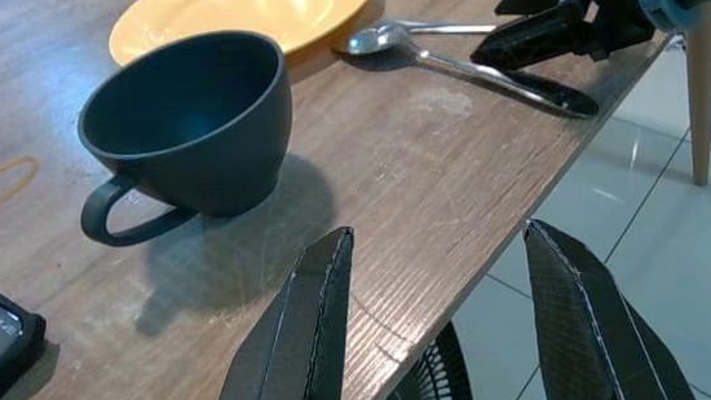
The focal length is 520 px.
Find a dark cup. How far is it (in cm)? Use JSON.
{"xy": [186, 128], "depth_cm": 27.5}
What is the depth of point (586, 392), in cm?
7.2
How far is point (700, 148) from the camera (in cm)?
88.7
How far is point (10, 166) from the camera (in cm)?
32.5
